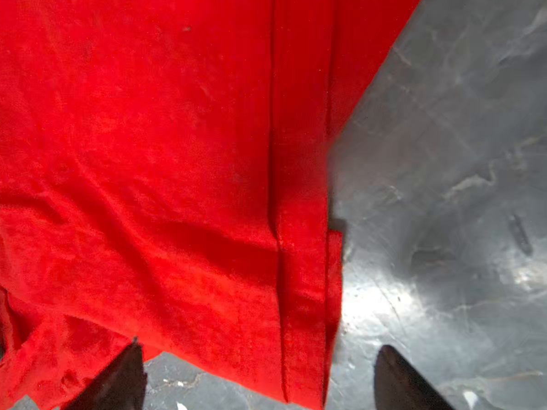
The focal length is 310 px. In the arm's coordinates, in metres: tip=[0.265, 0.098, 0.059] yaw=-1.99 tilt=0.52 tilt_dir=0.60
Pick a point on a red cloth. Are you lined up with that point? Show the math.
Red cloth: pixel (92, 188)
Spot straight below the gripper: (299, 293)
Error right in the picture ≈ -0.114 m
Error up in the picture ≈ 0.032 m
Picture right, in the arm's axes = (cos(yaw), sin(yaw)) = (cos(-1.99), sin(-1.99)) = (-0.407, -0.913)
Picture up, in the arm's axes = (-sin(yaw), cos(yaw)) = (0.913, -0.407)
Move = error right × picture right + error up × picture up = -0.114 × (-0.407, -0.913) + 0.032 × (0.913, -0.407) = (0.076, 0.091) m
Goal = tip + move = (0.265, 0.098) + (0.076, 0.091) = (0.341, 0.189) m
Length of the move = √(0.076² + 0.091²) = 0.119 m
Lined up (within 0.02 m)? 0.119 ≥ 0.02, so no
